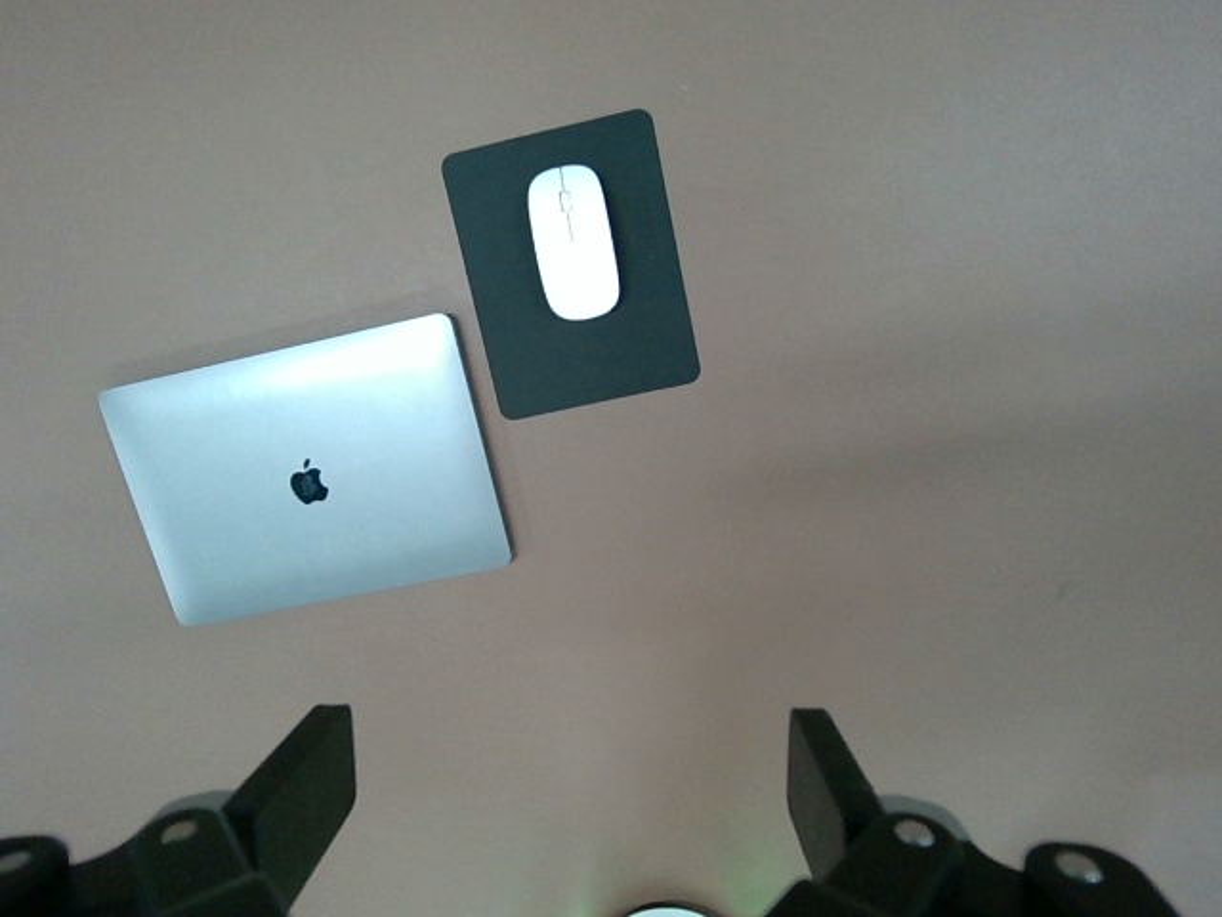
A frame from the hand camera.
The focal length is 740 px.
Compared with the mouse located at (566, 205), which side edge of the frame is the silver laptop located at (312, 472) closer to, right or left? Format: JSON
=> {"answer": "left"}
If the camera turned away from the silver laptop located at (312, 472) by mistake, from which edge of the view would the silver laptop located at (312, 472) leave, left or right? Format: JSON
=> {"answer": "left"}
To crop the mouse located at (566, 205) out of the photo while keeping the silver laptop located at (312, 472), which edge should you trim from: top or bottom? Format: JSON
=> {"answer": "top"}
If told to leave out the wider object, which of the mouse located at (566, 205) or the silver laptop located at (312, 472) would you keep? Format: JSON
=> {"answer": "the mouse"}
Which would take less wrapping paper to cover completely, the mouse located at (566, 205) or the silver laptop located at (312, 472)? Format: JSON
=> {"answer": "the mouse"}
